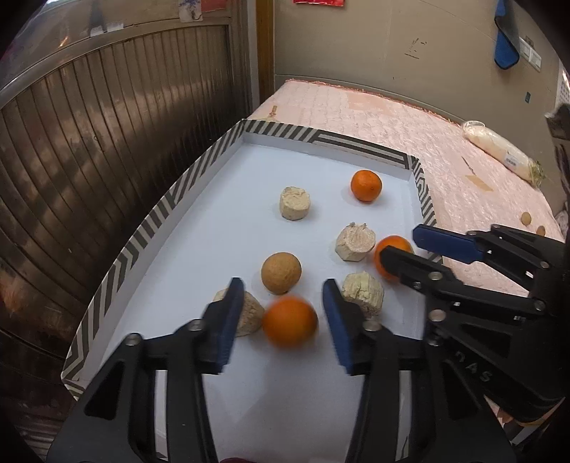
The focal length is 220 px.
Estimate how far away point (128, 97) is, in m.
0.215
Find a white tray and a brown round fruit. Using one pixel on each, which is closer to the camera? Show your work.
White tray: pixel (200, 181), depth ≈ 20.6 cm
Brown round fruit: pixel (281, 272), depth ≈ 13.7 cm
Compare the depths: 13.7 < 20.6
Answer: brown round fruit
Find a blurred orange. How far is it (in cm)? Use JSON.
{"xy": [290, 322], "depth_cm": 10.8}
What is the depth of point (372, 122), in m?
0.348
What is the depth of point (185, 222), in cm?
18.9
